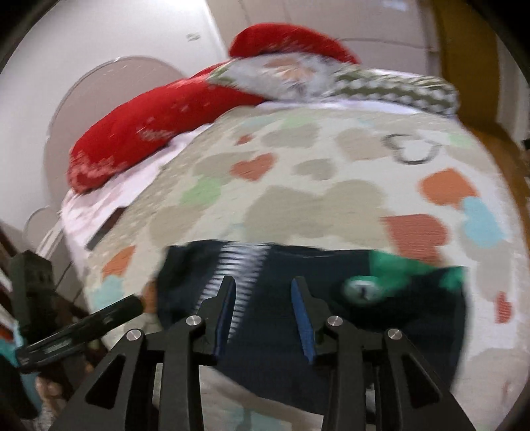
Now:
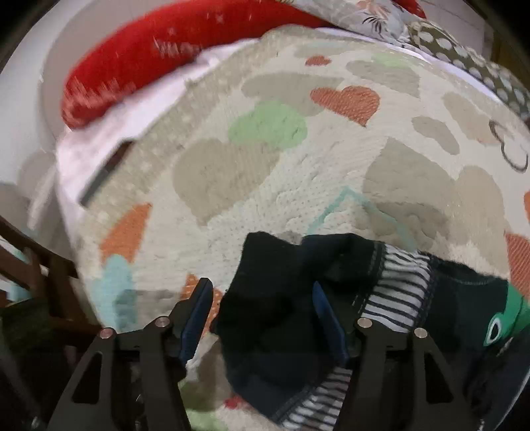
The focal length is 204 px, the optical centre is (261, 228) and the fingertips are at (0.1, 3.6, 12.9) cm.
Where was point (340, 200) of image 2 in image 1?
[228, 229]
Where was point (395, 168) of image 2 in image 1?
[269, 203]
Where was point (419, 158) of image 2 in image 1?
[290, 192]
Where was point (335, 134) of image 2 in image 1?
[236, 192]
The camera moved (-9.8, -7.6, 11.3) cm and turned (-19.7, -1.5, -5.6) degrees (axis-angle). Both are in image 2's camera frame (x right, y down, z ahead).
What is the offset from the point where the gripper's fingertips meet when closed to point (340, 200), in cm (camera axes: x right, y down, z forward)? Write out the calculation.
Same point in image 1: (228, 229)
Lens distortion: small
Corrected for the turn = (228, 229) rotated by (19.7, 1.5, 5.6) degrees = (235, 153)
Shift in x = 235 − 340 = -105 px
Pixels from centre = 235 − 261 = -26 px
Depth = (focal length × move right − pixels from centre × move ahead) ÷ shift = (204 × (-9.8) − (-26) × 11.3) ÷ (-105) = (-1999.2 − (-293.8)) ÷ (-105) = -1705.4 ÷ (-105) = 16.2 cm
Right of the camera ≈ 6.7 cm
Down from the camera ≈ -2.4 cm
Offset = (right, down, depth) − fingertips = (6.7, -2.4, 16.2) − (0.1, 3.6, 12.9) = (6.6, -6.0, 3.3) cm
Would the fingertips close on that exact spot? no
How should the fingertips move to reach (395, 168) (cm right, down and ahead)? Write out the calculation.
Same point in image 1: (269, 203)
Lens distortion: too large to triangulate
Depth by eye ≈ 15.4 cm
Right of the camera ≈ 12.5 cm
Down from the camera ≈ -5.6 cm
Offset = (right, down, depth) − fingertips = (12.5, -5.6, 15.4) − (0.1, 3.6, 12.9) = (12.4, -9.2, 2.5) cm
Would the fingertips close on that exact spot? no
